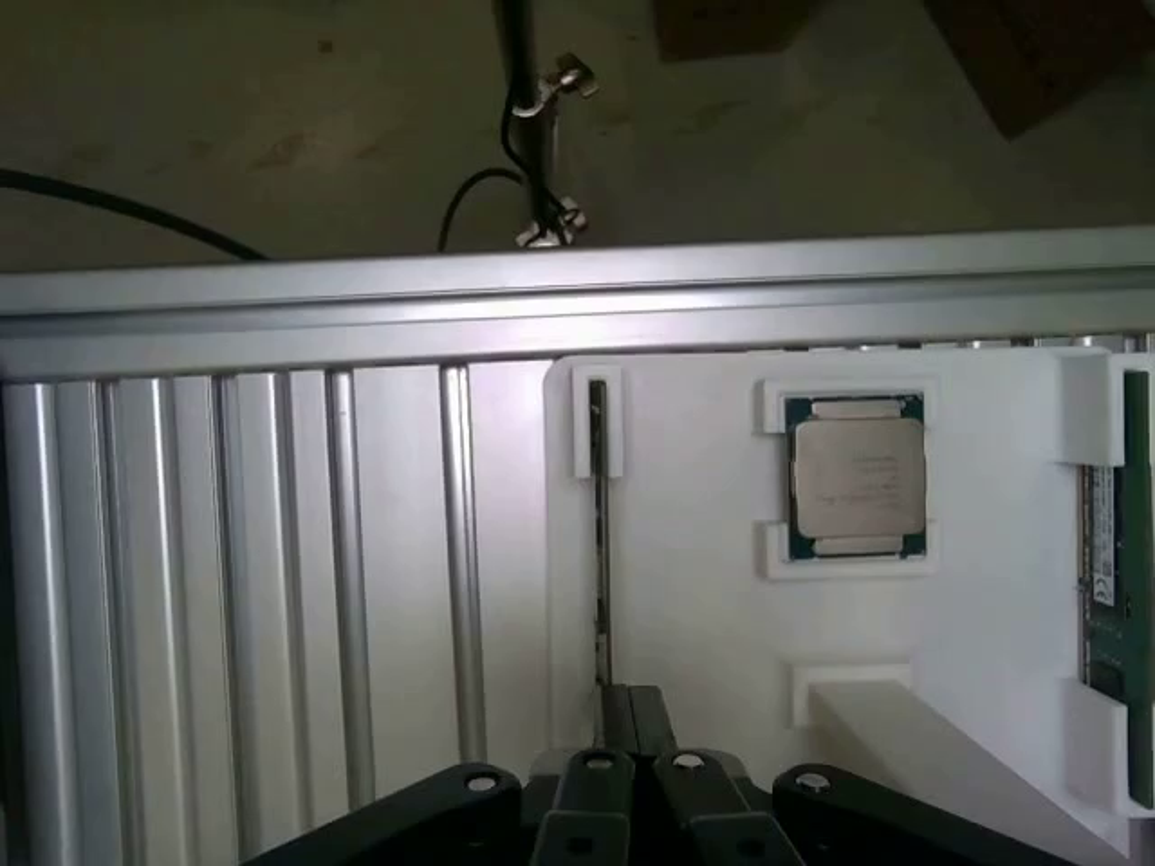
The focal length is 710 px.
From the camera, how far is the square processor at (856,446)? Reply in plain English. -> The square processor at (856,446) lies at roughly 22.5 cm from the camera.
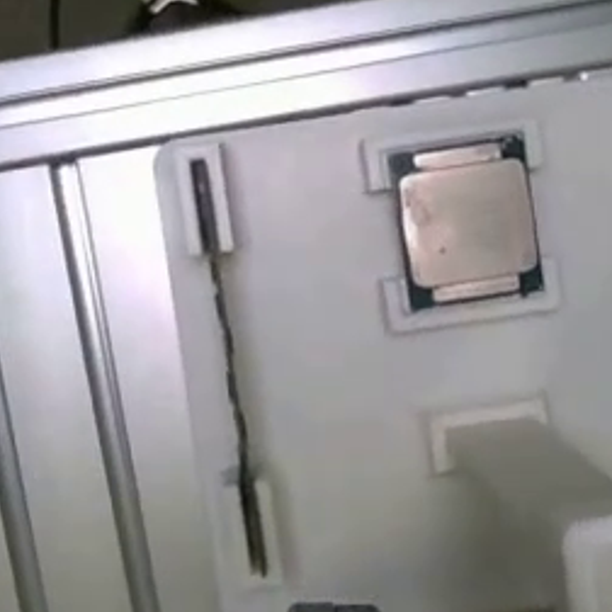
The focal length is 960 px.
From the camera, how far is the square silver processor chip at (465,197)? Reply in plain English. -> The square silver processor chip at (465,197) lies at roughly 31.0 cm from the camera.
